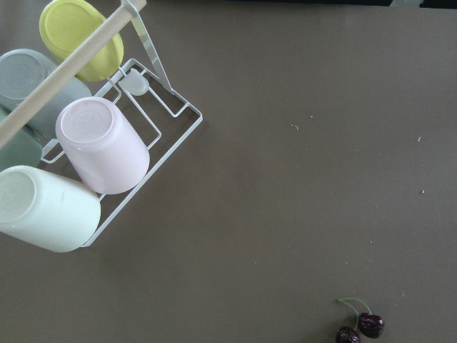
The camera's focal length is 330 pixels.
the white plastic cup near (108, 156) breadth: 62 mm.
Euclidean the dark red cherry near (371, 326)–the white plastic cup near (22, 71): 446 mm.
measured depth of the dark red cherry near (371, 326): 379 mm.
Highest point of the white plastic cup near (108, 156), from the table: 162 mm.
